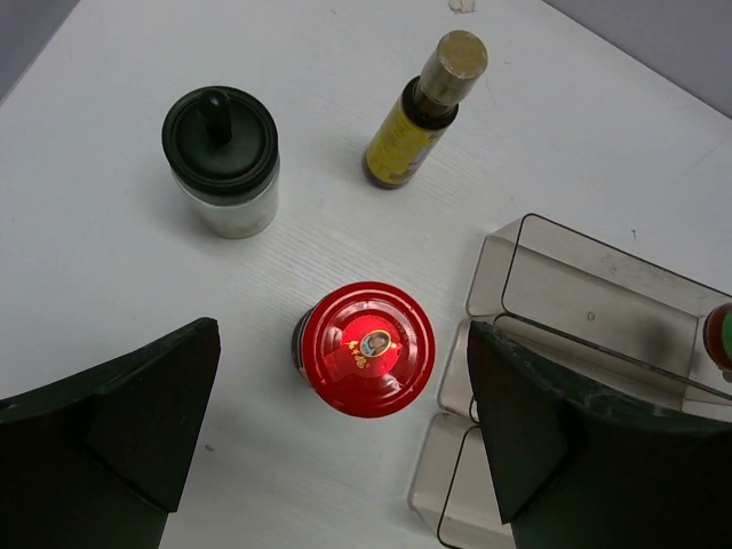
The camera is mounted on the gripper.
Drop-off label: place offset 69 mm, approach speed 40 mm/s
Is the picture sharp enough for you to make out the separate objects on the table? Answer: Yes, reasonably sharp.
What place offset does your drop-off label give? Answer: The label gives a place offset of 69 mm.
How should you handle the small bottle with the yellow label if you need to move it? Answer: Grip it gently around its body and keep it upright so that it doesn't tip or spill.
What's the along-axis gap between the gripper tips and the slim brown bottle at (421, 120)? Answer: 162 millimeters.
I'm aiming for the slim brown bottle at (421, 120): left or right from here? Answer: Right.
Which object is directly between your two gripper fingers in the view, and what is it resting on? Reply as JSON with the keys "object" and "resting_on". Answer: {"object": "red-lidded jar", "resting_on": "white tabletop"}
